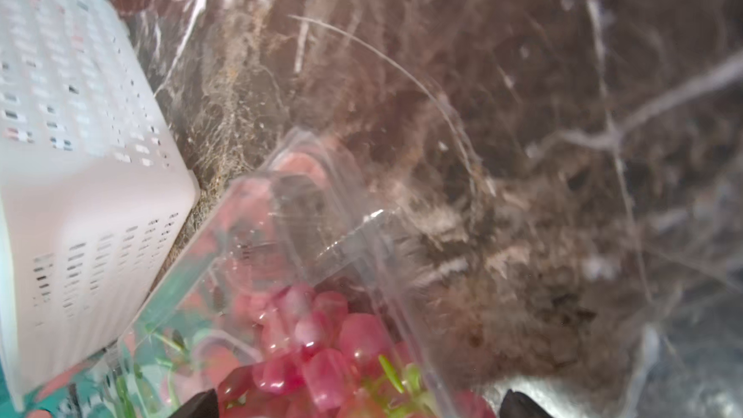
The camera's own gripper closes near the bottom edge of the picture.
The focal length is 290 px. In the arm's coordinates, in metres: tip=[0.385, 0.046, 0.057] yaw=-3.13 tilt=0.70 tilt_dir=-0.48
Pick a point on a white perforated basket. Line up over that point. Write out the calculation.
White perforated basket: pixel (64, 180)
Where the gripper would land: (416, 349)
Gap right in the picture: about -0.140 m
Gap up in the picture: about 0.071 m
Picture right, in the arm's axes = (cos(yaw), sin(yaw)) = (cos(-3.13), sin(-3.13)) = (-1.000, -0.012)
Picture up, in the arm's axes = (-sin(yaw), cos(yaw)) = (0.012, -1.000)
Move = gap right * picture right + gap up * picture up = -0.140 * (-1.000, -0.012) + 0.071 * (0.012, -1.000) = (0.141, -0.069) m
New position = tip + move = (0.385, 0.046) + (0.141, -0.069) = (0.526, -0.023) m
Length of the move = sqrt(0.141^2 + (-0.069)^2) = 0.157 m
Lined up already (within 0.02 m)? 0.157 >= 0.02, so no
